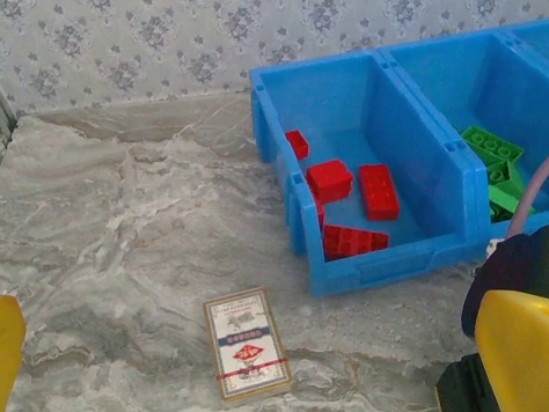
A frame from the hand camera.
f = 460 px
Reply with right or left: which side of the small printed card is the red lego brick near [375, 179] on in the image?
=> Right
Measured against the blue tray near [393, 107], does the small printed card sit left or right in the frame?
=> Left
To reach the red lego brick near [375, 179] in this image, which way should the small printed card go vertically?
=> Up
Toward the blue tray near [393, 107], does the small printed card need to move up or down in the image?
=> Up
